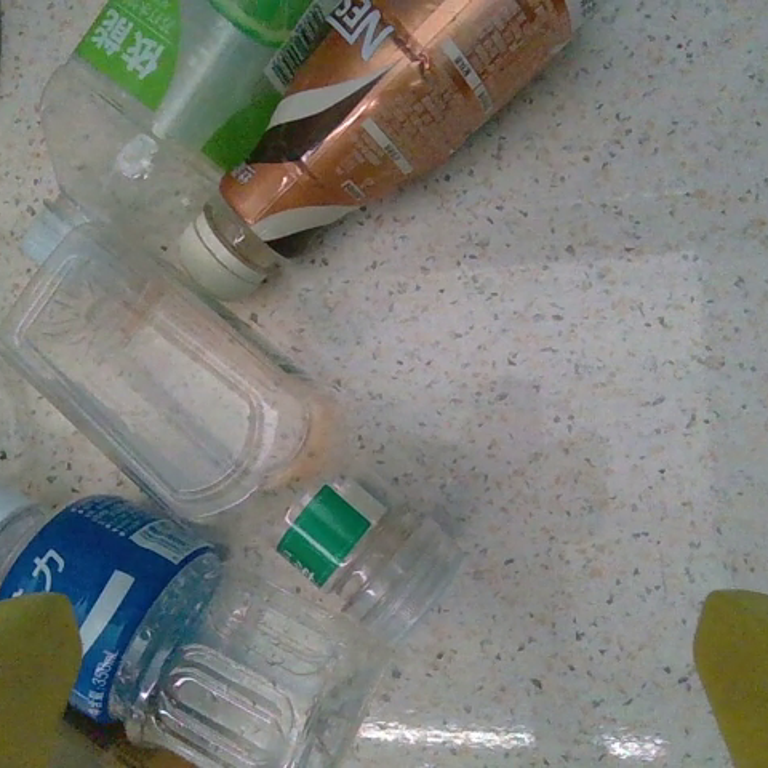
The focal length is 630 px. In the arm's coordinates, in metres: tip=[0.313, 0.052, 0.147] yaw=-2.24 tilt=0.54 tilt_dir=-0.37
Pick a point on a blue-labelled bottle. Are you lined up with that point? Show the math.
Blue-labelled bottle: pixel (103, 594)
Going straight down, the gripper lands at: (449, 506)
Gap right in the picture ≈ -0.099 m
Gap up in the picture ≈ -0.021 m
Picture right, in the arm's axes = (cos(yaw), sin(yaw)) = (cos(-2.24), sin(-2.24)) = (-0.620, -0.784)
Picture up, in the arm's axes = (-sin(yaw), cos(yaw)) = (0.784, -0.620)
Move = gap right · picture right + gap up · picture up = -0.099 · (-0.620, -0.784) + (-0.021) · (0.784, -0.620) = (0.045, 0.091) m
New position = tip + move = (0.313, 0.052) + (0.045, 0.091) = (0.358, 0.143) m
Length of the move = √(0.045² + 0.091²) = 0.102 m
Lined up (within 0.02 m)? 0.102 ≥ 0.02, so no
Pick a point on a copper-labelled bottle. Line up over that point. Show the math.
Copper-labelled bottle: pixel (405, 96)
Going straight down, the gripper lands at: (449, 506)
Gap right in the picture ≈ -0.007 m
Gap up in the picture ≈ 0.126 m
Picture right, in the arm's axes = (cos(yaw), sin(yaw)) = (cos(-2.24), sin(-2.24)) = (-0.620, -0.784)
Picture up, in the arm's axes = (-sin(yaw), cos(yaw)) = (0.784, -0.620)
Move = gap right · picture right + gap up · picture up = -0.007 · (-0.620, -0.784) + 0.126 · (0.784, -0.620) = (0.103, -0.073) m
New position = tip + move = (0.313, 0.052) + (0.103, -0.073) = (0.416, -0.021) m
Length of the move = √(0.103² + (-0.073)²) = 0.126 m
Already lined up (within 0.02 m)? 0.126 ≥ 0.02, so no
